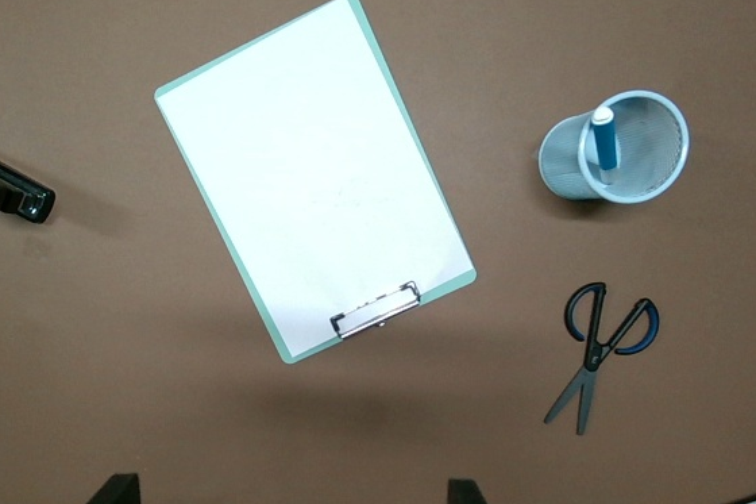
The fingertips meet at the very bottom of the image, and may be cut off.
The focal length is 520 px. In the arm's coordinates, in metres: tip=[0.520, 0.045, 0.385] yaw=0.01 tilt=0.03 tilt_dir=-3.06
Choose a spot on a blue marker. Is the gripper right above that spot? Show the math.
Blue marker: at (604, 116)
Where the gripper would land: (329, 314)
Gap right in the picture ≈ 0.220 m
Gap up in the picture ≈ 0.171 m
Picture right, in the arm's axes = (cos(yaw), sin(yaw)) = (cos(0.01), sin(0.01)) = (1.000, 0.010)
Picture up, in the arm's axes = (-sin(yaw), cos(yaw)) = (-0.010, 1.000)
Move = gap right × picture right + gap up × picture up = 0.220 × (1.000, 0.010) + 0.171 × (-0.010, 1.000) = (0.218, 0.173) m
Goal = tip + move = (0.520, 0.045) + (0.218, 0.173) = (0.738, 0.218) m
Distance to move = √(0.218² + 0.173²) = 0.278 m
Lined up (within 0.02 m)? 0.278 ≥ 0.02, so no
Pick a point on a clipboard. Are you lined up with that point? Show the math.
Clipboard: at (292, 129)
Where the gripper would land: (329, 314)
Gap right in the picture ≈ -0.035 m
Gap up in the picture ≈ 0.188 m
Picture right, in the arm's axes = (cos(yaw), sin(yaw)) = (cos(0.01), sin(0.01)) = (1.000, 0.010)
Picture up, in the arm's axes = (-sin(yaw), cos(yaw)) = (-0.010, 1.000)
Move = gap right × picture right + gap up × picture up = -0.035 × (1.000, 0.010) + 0.188 × (-0.010, 1.000) = (-0.037, 0.188) m
Goal = tip + move = (0.520, 0.045) + (-0.037, 0.188) = (0.483, 0.233) m
Distance to move = √((-0.037)² + 0.188²) = 0.192 m
Lined up (within 0.02 m)? 0.192 ≥ 0.02, so no
